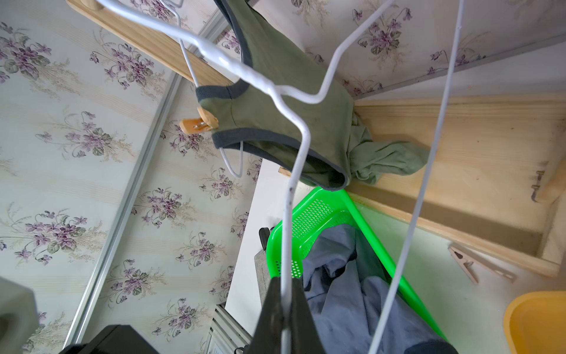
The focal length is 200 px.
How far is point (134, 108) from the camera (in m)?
0.584
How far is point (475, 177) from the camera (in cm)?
35.4
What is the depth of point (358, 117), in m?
0.532
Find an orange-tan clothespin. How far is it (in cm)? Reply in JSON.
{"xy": [201, 124], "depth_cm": 20.9}
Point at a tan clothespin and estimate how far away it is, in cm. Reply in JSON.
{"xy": [464, 260], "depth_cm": 32.6}
